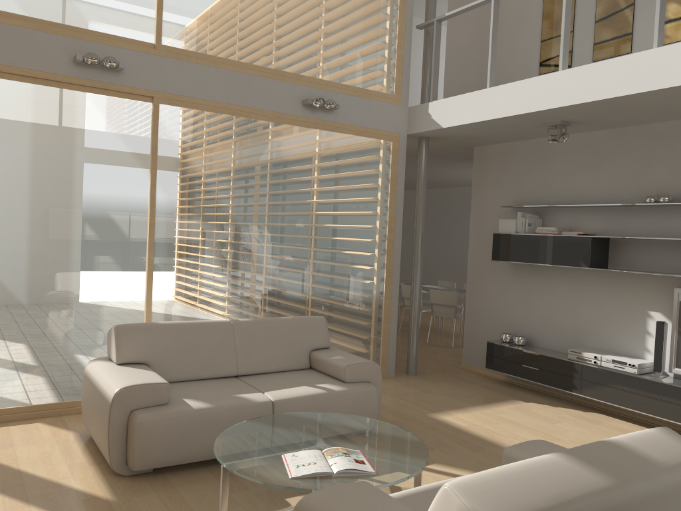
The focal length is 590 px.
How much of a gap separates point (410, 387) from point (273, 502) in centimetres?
298

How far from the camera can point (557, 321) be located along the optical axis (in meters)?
6.14

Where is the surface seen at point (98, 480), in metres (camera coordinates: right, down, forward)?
(-1.47, 1.36, 3.58)

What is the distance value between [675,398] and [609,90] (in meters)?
2.55

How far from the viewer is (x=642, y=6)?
5.45 metres

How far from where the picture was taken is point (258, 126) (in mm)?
5544

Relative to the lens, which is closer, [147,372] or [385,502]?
[385,502]

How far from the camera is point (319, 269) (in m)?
6.00

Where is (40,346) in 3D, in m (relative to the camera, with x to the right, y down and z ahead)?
(-2.37, 0.72, 4.65)

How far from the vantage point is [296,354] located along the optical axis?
15.9ft

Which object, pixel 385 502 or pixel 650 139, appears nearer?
pixel 385 502

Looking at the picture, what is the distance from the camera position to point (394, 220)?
6.50 metres

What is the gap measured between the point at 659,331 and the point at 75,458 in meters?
4.73

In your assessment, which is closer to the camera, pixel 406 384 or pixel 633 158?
pixel 633 158

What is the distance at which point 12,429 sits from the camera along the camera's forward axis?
437cm

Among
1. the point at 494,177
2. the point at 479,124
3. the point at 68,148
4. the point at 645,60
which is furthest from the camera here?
the point at 494,177

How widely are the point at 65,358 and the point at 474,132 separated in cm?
446

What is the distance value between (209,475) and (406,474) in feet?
4.64

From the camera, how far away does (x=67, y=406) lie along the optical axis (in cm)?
478

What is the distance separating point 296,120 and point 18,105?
239 cm

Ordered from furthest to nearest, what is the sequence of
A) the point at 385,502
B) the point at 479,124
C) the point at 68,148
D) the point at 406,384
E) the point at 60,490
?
the point at 406,384, the point at 479,124, the point at 68,148, the point at 60,490, the point at 385,502

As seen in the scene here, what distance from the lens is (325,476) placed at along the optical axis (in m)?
2.90

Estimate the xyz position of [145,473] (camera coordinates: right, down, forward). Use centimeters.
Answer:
(-123, 137, 371)
